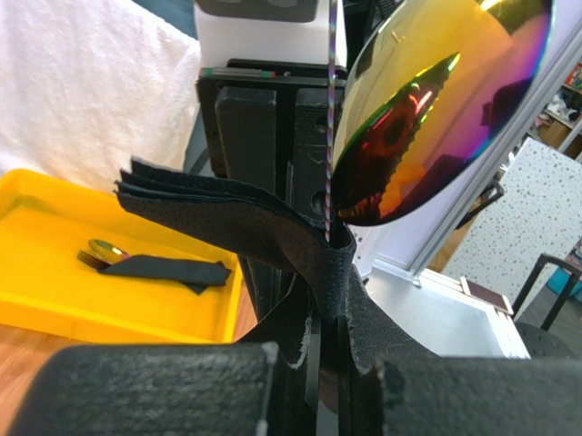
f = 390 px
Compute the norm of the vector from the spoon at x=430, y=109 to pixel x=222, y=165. 4.6 inches
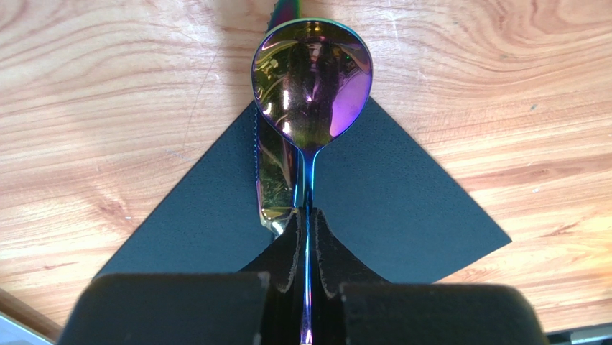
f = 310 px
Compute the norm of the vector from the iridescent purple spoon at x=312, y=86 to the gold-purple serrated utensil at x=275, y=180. 2.3 inches
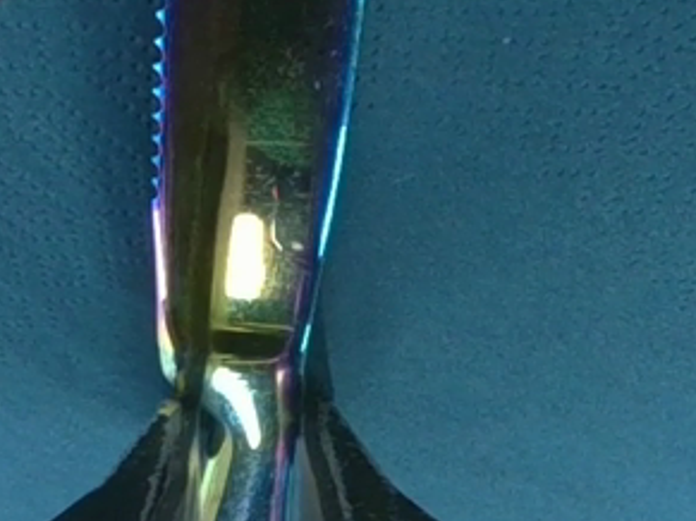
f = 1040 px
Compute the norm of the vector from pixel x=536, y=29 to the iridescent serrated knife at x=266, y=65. 1.1 inches
